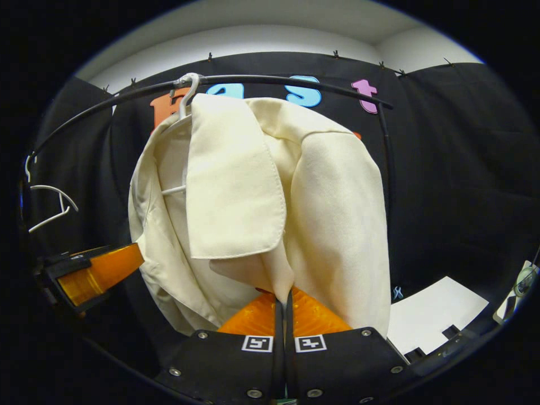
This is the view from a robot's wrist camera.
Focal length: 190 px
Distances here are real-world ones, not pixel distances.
Judging from the image, how far is point (150, 107) from point (314, 226)?
116.7 cm
Relative to the camera, is point (377, 242) nearer than point (145, 299)?
Yes
Depth-wise, which is further back, point (314, 226) or point (150, 107)?
Point (150, 107)
Point (248, 129) — depth?
12.3 cm
How long would a straight line from point (145, 299) to point (324, 191) be?
116.1 cm
From the camera, how far is point (324, 191)?
12.8 cm
Distance of point (243, 75) from the lens?
20.7 cm
